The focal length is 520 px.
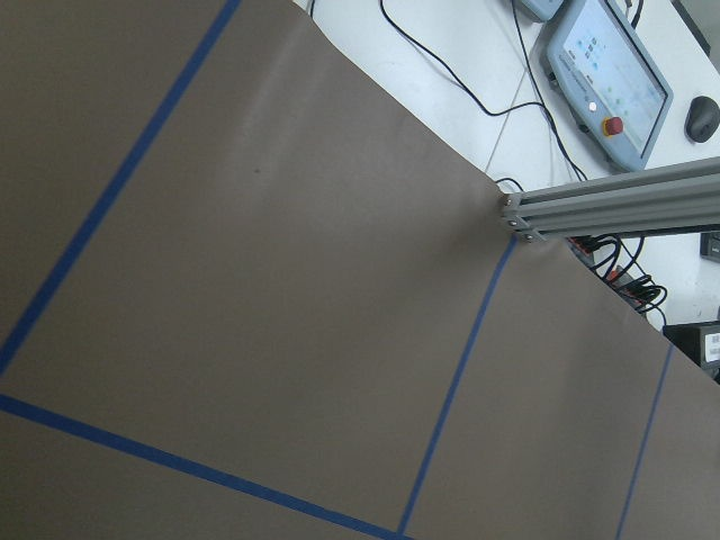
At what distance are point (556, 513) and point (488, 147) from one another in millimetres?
509

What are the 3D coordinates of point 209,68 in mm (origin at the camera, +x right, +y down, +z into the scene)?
(-127, -173, 442)

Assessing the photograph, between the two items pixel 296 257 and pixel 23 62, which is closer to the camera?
pixel 23 62

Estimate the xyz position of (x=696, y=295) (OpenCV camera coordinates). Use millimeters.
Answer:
(701, 48, 1084)

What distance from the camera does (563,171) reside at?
85.8cm

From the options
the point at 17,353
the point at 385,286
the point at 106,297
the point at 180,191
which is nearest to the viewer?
the point at 17,353

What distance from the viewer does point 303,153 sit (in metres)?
0.487

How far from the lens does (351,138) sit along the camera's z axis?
516 millimetres

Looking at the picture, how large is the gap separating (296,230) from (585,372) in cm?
46.6

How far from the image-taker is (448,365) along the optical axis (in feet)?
1.900

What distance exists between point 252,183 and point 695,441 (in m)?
0.854

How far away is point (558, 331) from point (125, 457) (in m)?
0.525

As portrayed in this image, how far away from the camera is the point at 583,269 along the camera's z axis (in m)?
0.711

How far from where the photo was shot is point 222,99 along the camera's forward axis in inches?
17.62

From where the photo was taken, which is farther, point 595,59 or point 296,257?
point 595,59

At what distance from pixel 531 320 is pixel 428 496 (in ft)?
0.813

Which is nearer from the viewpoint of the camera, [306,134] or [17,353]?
[17,353]

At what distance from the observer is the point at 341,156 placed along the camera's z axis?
509 millimetres

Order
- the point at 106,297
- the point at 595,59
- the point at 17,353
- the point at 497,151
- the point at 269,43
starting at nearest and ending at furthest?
the point at 17,353, the point at 106,297, the point at 269,43, the point at 497,151, the point at 595,59

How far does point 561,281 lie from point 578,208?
171 millimetres

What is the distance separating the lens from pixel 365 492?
1.698 feet

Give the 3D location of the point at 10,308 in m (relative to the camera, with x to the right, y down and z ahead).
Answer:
(-0.244, 0.026, 0.364)

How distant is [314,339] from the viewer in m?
0.490
